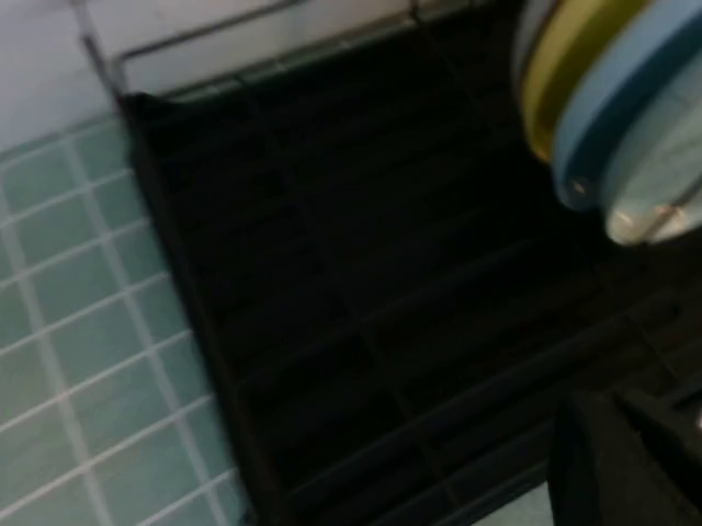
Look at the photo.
* **distance camera to the spot at <196, 242> (centimeters):** 41.1
* **distance camera to the spot at <475, 324> (centimeters):** 38.6
* **distance camera to the spot at <74, 121> (centimeters):** 43.8
* **distance camera to the spot at <528, 33> (centimeters):** 32.5
